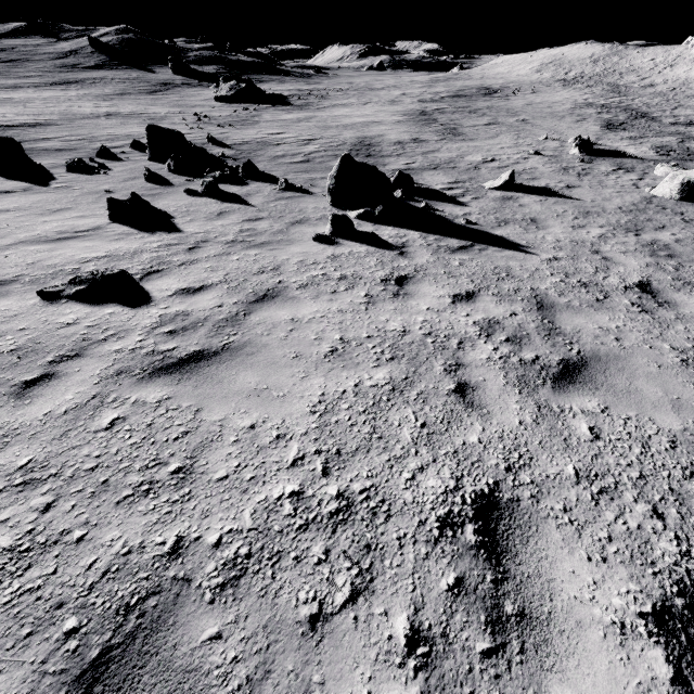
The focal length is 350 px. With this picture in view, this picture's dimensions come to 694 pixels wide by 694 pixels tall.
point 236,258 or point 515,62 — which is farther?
point 515,62

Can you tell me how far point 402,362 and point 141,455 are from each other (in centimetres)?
255

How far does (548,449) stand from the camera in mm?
2857

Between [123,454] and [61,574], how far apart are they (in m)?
0.83

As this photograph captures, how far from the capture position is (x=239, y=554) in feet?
6.82

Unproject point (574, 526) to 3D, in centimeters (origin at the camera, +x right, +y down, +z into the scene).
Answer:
(151, 119, 231)

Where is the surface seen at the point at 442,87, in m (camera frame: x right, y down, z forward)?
(14.76, -39.95, 53.38)

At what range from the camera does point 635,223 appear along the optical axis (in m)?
9.09

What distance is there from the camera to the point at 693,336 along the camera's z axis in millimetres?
4598

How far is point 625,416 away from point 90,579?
4261 mm

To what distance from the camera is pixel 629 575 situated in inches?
81.5

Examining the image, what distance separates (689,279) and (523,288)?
131 inches

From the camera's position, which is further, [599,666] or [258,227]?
[258,227]

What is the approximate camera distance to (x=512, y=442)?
2.90 metres

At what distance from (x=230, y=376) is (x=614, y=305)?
221 inches

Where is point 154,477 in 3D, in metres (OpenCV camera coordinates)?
(-1.38, 0.94, 2.49)

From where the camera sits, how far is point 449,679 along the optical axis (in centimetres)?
165

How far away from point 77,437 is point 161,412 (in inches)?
23.8

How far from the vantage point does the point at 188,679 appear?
1.61 m

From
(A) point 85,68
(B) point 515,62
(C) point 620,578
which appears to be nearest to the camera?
(C) point 620,578

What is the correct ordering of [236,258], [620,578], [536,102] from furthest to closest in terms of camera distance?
1. [536,102]
2. [236,258]
3. [620,578]

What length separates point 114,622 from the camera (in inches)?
70.0

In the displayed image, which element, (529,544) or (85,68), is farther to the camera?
(85,68)
